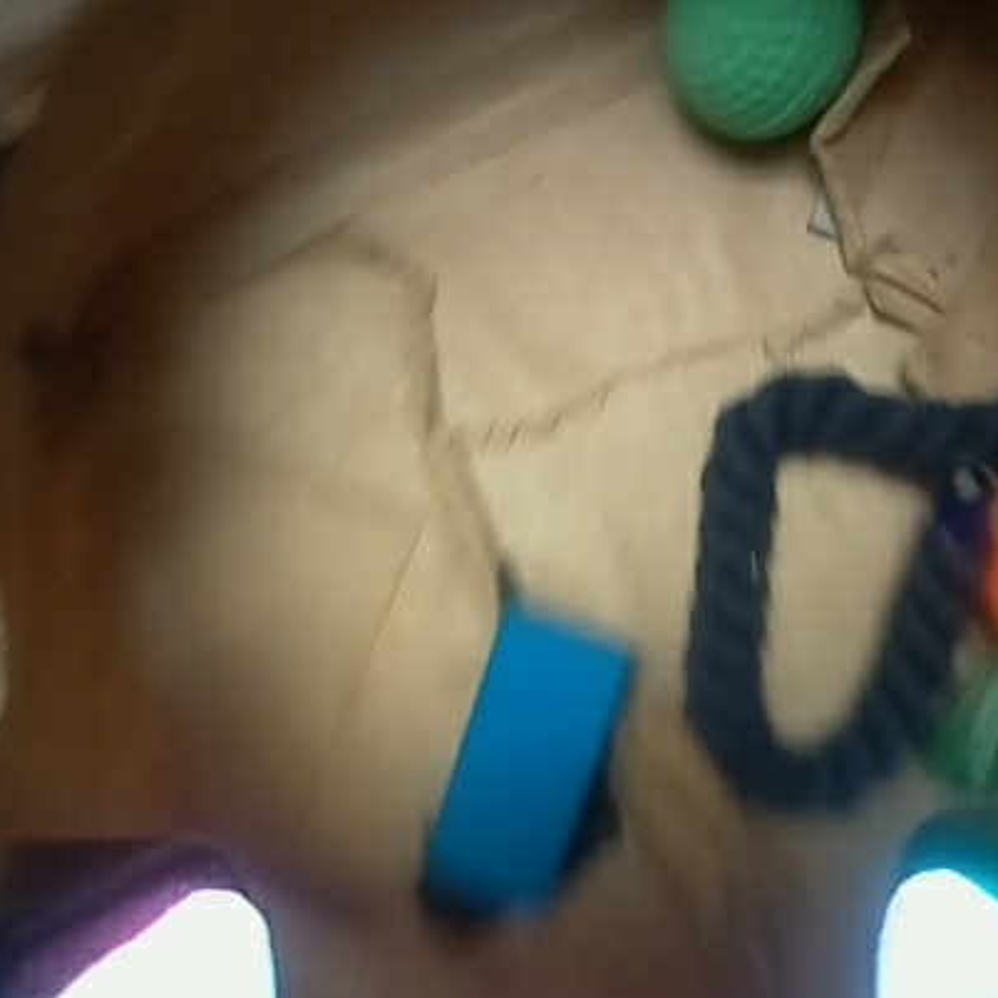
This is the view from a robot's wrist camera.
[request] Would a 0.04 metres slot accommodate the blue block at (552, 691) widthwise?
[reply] yes
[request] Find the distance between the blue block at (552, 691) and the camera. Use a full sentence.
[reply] The camera is separated from the blue block at (552, 691) by 17.3 centimetres.
